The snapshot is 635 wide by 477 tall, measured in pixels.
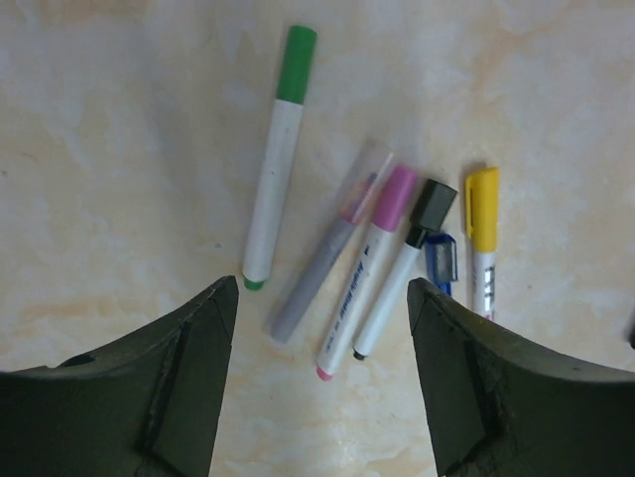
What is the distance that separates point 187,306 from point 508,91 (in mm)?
166

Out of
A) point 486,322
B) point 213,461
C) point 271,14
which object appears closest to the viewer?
point 486,322

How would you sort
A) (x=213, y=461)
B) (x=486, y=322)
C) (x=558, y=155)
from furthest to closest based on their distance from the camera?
(x=213, y=461)
(x=558, y=155)
(x=486, y=322)

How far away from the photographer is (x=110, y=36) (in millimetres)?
165

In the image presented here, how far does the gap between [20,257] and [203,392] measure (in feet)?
0.51

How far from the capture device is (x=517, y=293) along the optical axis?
0.21 m

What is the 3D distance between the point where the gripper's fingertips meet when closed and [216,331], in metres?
0.05

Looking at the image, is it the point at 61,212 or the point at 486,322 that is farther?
the point at 61,212

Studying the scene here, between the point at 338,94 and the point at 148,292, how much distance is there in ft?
0.46

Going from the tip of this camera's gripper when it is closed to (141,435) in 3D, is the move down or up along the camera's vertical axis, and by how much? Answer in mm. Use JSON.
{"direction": "down", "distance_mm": 18}

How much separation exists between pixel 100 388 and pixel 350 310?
14.9 centimetres

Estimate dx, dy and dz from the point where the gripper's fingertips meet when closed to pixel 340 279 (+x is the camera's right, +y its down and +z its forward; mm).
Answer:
(9, 2, 55)

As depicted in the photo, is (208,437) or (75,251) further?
(75,251)

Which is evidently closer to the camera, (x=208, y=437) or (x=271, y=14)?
(x=208, y=437)

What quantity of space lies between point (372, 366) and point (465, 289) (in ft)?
0.23

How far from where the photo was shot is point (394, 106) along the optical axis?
0.585 ft

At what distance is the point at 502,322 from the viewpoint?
218mm

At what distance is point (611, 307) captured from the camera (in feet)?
0.71

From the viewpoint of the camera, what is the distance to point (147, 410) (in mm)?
74

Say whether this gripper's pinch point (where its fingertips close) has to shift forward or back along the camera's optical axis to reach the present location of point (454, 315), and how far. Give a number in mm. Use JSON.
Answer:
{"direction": "back", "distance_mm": 46}

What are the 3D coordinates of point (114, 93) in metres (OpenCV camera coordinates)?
(-0.093, -0.065, 0.172)

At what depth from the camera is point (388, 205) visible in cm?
18.3

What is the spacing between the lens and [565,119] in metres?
0.18

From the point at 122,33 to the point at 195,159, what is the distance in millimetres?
60

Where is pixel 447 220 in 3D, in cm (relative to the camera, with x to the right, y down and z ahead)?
(6.3, -1.0, 19.6)

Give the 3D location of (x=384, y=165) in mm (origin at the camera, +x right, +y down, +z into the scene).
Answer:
(29, -34, 181)

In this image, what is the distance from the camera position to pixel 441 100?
178 mm
